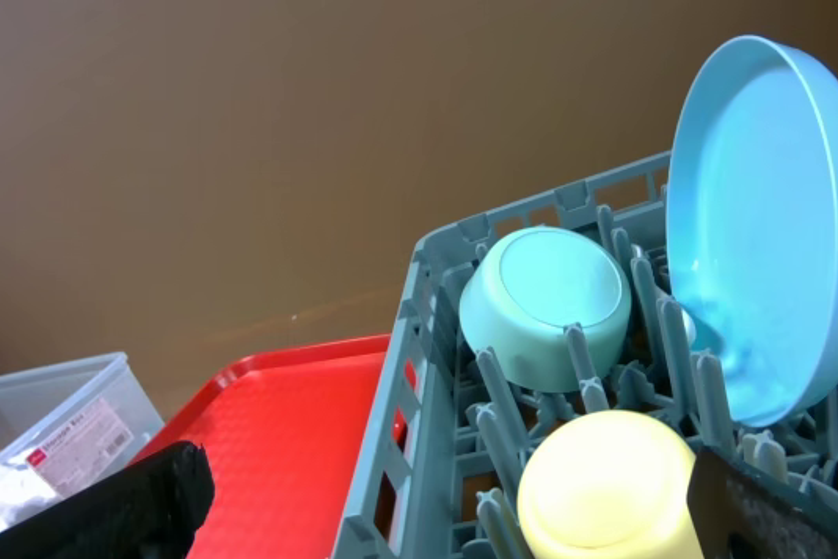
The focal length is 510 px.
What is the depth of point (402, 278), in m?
0.671
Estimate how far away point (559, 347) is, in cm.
30.5
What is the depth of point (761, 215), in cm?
27.2
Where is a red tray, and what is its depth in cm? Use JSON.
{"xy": [278, 413], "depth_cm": 49.8}
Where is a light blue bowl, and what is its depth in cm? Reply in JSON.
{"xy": [550, 283], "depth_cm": 32.4}
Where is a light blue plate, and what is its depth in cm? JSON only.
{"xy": [772, 193], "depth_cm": 25.9}
